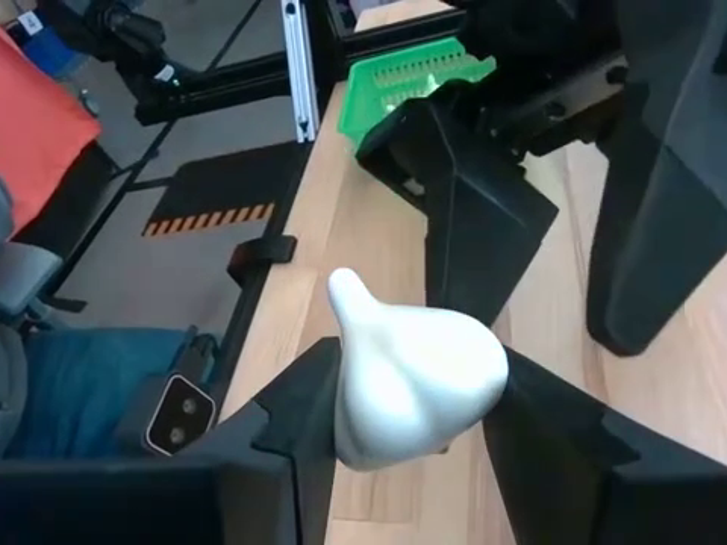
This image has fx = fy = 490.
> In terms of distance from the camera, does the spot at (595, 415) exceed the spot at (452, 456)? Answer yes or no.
No.
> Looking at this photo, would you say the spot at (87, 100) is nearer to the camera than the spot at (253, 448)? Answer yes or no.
No.
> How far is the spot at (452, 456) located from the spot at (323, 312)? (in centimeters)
Approximately 13.6 centimetres.
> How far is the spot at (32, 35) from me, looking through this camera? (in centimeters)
Approximately 268.8 centimetres.
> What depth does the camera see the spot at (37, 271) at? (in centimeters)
Approximately 80.3 centimetres.
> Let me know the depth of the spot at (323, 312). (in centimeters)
Approximately 34.7 centimetres.
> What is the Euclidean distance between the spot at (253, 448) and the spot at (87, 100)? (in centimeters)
Approximately 343.6 centimetres.
